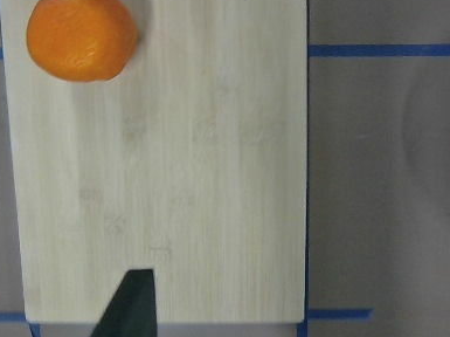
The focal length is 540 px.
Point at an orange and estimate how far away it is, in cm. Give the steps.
Location: (82, 33)
Edge pixels: (31, 17), (134, 51)
Size in the image = √((134 − 31)² + (51 − 17)²) = 108 px
Physical size ≈ 7.3 cm
Depth = focal length × physical size ÷ size in the image = 540 × 7.3 ÷ 108 = 36.5 cm
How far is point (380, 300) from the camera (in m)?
0.491
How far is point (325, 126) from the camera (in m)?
0.463
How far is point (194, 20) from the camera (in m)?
0.433
